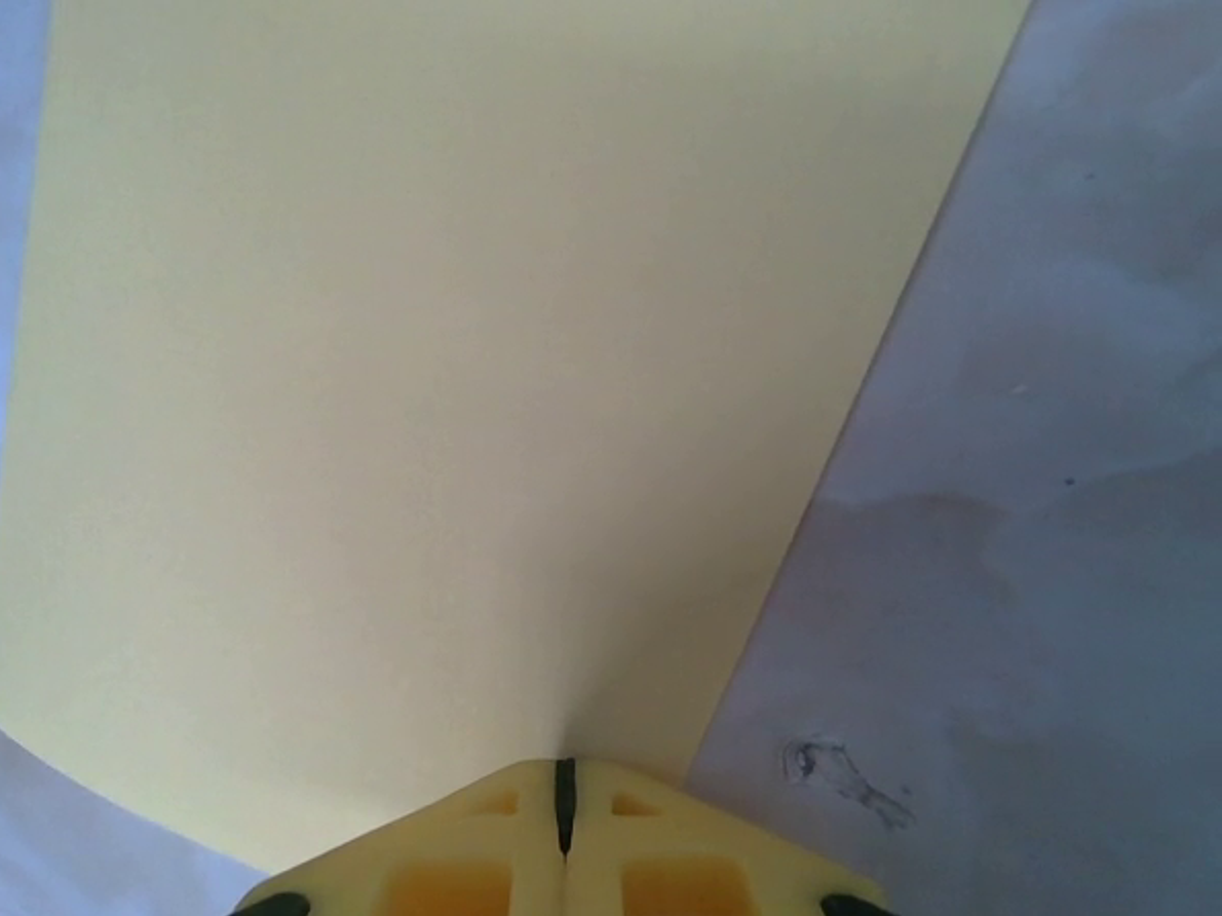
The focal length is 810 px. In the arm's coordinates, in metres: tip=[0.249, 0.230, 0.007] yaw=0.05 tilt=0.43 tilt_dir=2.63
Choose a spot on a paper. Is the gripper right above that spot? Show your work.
Paper: pixel (452, 327)
Where the gripper would land: (574, 801)
Offset right in the image ≈ -0.013 m
Offset up in the image ≈ 0.055 m
Image right, in the arm's axes = (cos(yaw), sin(yaw)) = (cos(0.05), sin(0.05)) = (0.999, 0.050)
Image up, in the arm's axes = (-sin(yaw), cos(yaw)) = (-0.050, 0.999)
Move = offset right · image right + offset up · image up = -0.013 · (0.999, 0.050) + 0.055 · (-0.050, 0.999) = (-0.016, 0.054) m
New position = tip + move = (0.249, 0.230) + (-0.016, 0.054) = (0.233, 0.284) m
Distance to move = √((-0.016)² + 0.054²) = 0.056 m
Lined up (within 0.02 m)? 0.056 ≥ 0.02, so no
